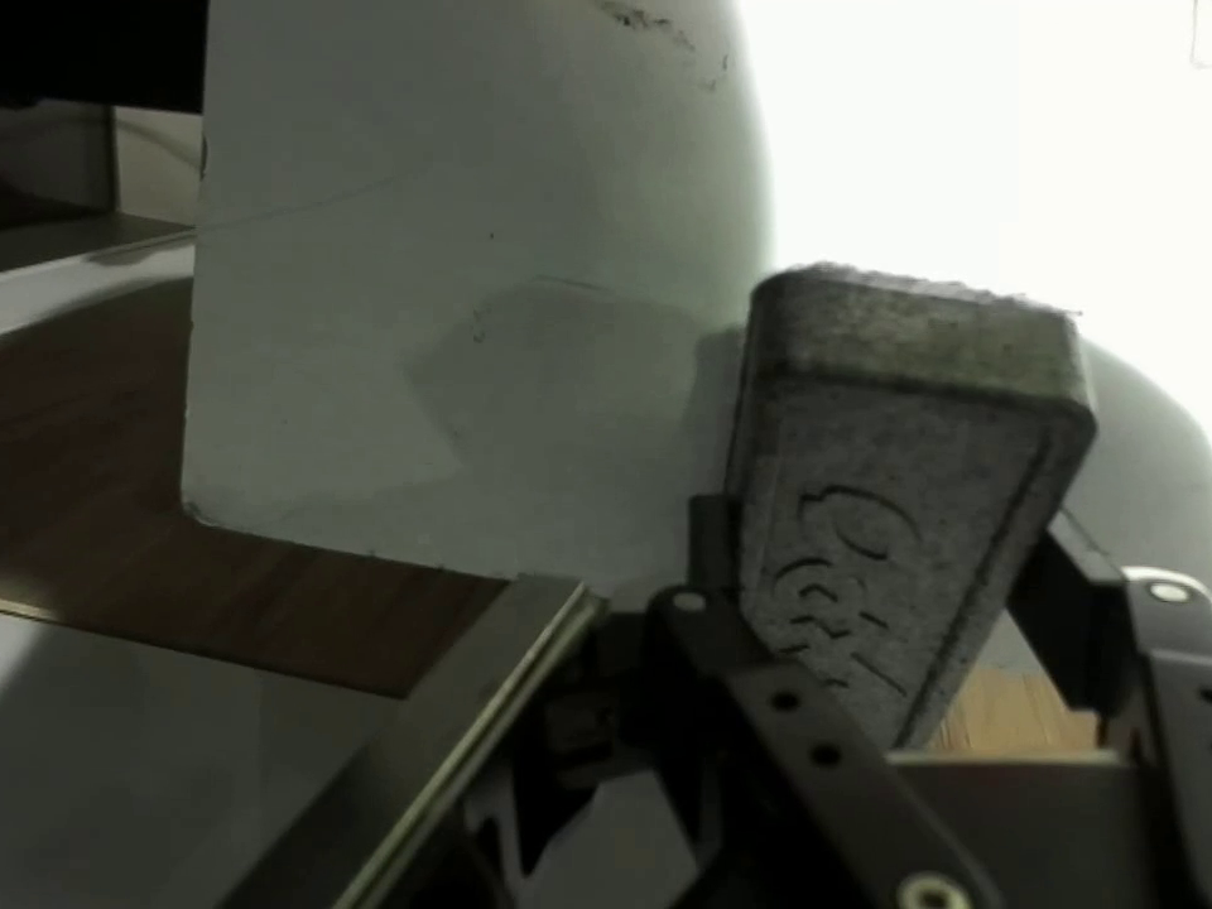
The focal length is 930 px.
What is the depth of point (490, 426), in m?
0.21
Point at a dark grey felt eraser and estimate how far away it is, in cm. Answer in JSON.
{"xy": [914, 402], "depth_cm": 12.8}
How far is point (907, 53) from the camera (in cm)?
18.8
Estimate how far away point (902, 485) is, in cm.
13.8
